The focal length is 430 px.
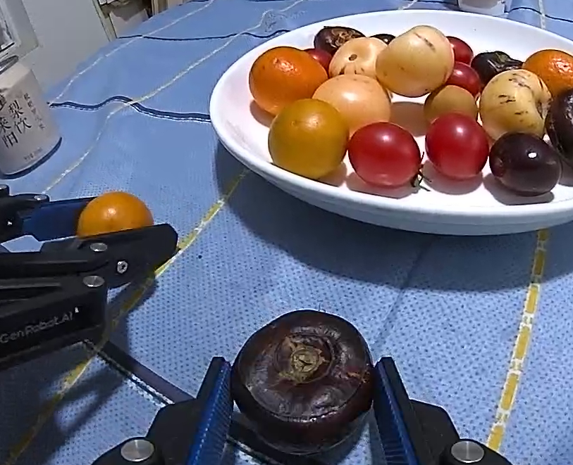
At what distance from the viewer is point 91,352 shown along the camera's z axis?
170 mm

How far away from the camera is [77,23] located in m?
1.242

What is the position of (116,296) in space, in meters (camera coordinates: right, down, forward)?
(-0.080, 0.029, 0.192)

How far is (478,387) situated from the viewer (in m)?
0.129

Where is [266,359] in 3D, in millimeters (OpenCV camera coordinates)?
(-6, 36, 118)

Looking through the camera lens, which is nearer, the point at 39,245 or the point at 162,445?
the point at 162,445

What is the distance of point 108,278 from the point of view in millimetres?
152

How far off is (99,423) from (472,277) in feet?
0.517

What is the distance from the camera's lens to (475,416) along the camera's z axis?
0.399ft

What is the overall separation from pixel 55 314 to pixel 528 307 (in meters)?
0.164

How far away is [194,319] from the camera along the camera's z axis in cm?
17.4

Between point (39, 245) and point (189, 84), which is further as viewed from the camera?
point (189, 84)

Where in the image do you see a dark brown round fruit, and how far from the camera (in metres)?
[302, 379], 0.112 metres

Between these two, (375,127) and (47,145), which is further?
(47,145)

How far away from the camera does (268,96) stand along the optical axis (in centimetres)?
23.7

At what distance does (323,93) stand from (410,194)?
7.3 cm

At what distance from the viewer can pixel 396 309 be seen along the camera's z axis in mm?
159

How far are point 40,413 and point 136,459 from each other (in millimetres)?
114
